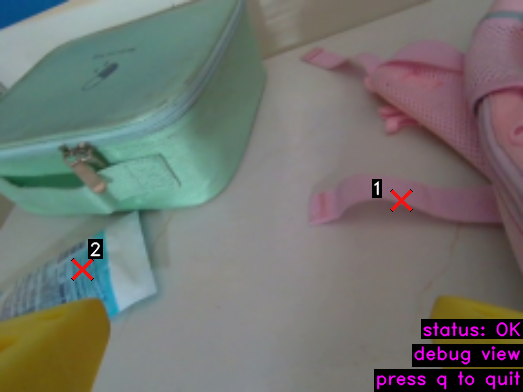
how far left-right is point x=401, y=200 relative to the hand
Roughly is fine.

right by 3 inches

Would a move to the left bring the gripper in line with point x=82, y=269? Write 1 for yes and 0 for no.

1

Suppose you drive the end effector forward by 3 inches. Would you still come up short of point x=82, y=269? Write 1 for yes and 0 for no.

1

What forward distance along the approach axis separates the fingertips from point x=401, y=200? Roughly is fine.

4 inches

